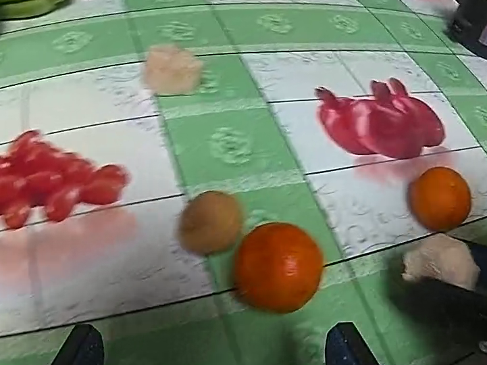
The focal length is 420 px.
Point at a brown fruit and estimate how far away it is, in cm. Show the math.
Location: (209, 228)
Opposite edges: (210, 190), (210, 253)
Apparent span = 253 − 190 = 63 px
True span ≈ 2.4 cm
Depth = focal length × true span / apparent span = 420 × 2.4 / 63 = 16.0 cm
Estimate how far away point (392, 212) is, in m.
0.188
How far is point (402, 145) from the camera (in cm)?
21.4
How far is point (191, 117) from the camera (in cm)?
20.4
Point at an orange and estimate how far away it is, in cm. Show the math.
Location: (276, 262)
Opposite edges: (234, 258), (321, 275)
Apparent span = √((321 − 234)² + (275 − 258)²) = 89 px
True span ≈ 3.1 cm
Depth = focal length × true span / apparent span = 420 × 3.1 / 89 = 14.6 cm
